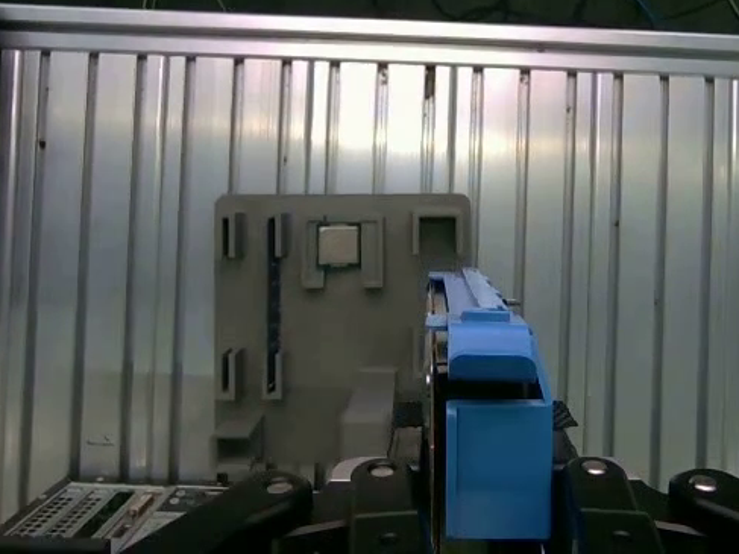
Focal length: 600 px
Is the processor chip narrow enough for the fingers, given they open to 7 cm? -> Yes
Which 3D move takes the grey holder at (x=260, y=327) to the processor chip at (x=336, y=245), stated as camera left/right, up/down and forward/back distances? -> 6.2 cm to the right, 6.7 cm up and 0.4 cm back
